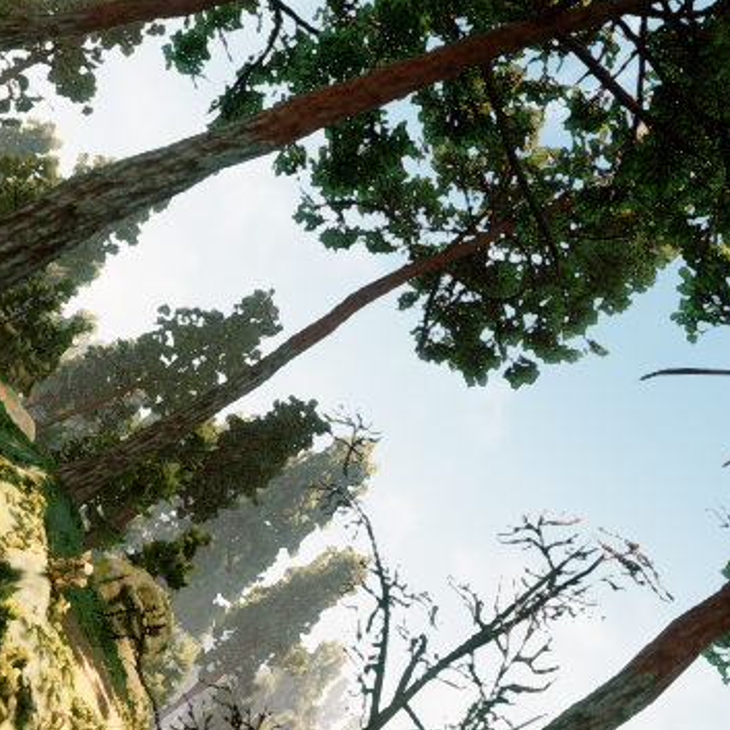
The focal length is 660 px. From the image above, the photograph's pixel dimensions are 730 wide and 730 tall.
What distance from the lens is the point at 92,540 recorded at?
176 feet

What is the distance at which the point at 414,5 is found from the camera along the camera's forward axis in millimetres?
17423

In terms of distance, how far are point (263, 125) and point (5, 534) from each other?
9457 mm

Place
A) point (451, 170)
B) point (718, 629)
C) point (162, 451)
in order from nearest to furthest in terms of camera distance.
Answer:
point (718, 629), point (451, 170), point (162, 451)

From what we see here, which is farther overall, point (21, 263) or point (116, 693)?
point (116, 693)

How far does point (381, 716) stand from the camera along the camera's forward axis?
266 inches

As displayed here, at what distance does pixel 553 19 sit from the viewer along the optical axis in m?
12.2

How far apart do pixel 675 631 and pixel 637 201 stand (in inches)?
373

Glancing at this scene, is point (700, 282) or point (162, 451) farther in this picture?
point (162, 451)

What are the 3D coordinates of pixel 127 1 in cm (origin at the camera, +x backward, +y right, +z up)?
(-1525, -597, 912)

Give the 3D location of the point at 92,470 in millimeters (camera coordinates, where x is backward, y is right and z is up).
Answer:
(-16965, -7243, -2723)

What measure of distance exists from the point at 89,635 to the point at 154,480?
2062 centimetres

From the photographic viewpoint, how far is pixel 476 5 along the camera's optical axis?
1588 cm

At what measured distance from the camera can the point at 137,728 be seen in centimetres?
1635

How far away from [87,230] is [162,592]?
22.5 meters

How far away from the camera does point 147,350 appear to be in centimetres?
6612

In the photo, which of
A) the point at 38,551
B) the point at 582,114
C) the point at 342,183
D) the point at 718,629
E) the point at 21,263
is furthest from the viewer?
the point at 582,114

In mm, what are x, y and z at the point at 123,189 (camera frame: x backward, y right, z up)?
(-7953, -3098, 2249)

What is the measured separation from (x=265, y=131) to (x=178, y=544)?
927 inches

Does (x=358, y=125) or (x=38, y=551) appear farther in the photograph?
(x=358, y=125)

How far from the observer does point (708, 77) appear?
13248 millimetres

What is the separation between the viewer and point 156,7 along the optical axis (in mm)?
15661

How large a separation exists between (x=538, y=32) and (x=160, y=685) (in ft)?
251
